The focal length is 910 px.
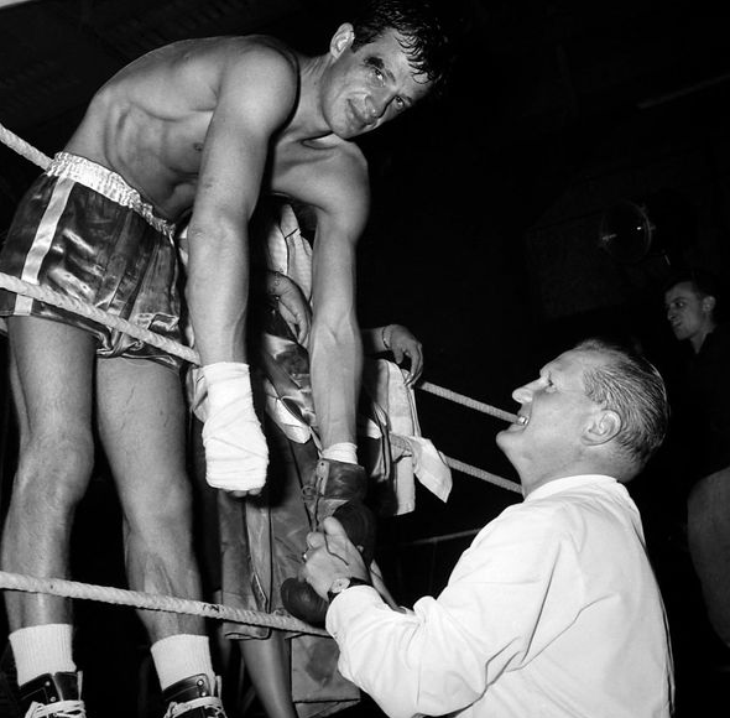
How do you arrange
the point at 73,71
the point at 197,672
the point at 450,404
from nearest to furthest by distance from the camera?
the point at 197,672
the point at 73,71
the point at 450,404

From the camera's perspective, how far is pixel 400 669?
1197mm

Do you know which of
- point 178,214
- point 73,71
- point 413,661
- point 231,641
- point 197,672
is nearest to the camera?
point 413,661

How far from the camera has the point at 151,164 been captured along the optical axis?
5.58 ft

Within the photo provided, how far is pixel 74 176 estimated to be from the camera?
1.64 m

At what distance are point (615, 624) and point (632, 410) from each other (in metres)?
0.37

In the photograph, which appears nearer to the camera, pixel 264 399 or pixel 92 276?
pixel 92 276

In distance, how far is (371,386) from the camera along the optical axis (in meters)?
2.34

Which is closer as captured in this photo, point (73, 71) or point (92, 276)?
point (92, 276)

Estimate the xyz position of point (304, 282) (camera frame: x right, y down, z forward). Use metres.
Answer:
(-0.16, -0.20, 2.43)

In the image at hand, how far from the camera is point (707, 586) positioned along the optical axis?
9.56 ft

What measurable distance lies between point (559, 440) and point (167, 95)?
0.93 meters

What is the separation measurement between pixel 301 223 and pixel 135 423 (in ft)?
3.22

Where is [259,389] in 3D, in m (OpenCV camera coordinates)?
(-0.23, 0.07, 1.97)

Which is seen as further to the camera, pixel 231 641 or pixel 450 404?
pixel 450 404

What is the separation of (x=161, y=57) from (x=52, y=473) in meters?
0.82

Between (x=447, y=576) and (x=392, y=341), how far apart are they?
2356 mm

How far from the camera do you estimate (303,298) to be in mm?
2296

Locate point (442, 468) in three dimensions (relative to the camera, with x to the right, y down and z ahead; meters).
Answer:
(0.19, 0.27, 2.24)

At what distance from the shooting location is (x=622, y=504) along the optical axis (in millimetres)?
1427

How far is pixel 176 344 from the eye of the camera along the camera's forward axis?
5.07 ft

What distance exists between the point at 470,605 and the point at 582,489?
1.06 ft

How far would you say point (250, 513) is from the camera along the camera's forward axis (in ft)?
6.23
